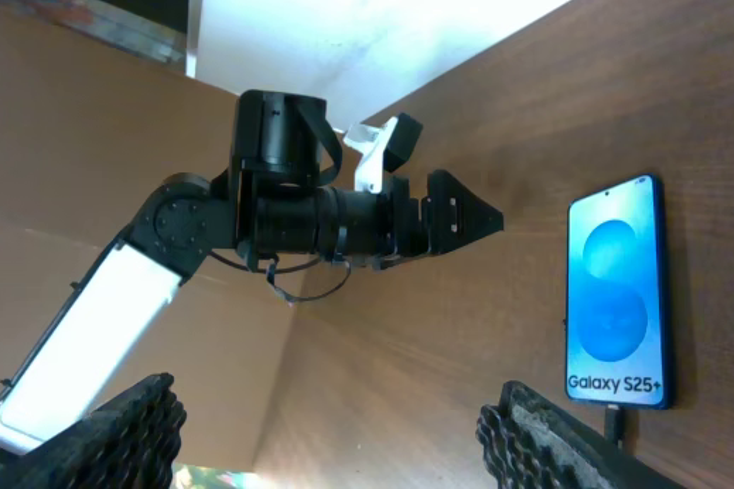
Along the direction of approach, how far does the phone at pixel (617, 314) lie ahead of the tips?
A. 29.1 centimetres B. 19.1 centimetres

B

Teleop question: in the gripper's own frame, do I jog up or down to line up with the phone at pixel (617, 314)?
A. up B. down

B

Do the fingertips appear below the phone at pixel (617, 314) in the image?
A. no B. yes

B

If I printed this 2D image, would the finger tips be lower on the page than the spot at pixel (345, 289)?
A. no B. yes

B

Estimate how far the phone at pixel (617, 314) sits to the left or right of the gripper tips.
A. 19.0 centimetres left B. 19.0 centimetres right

B

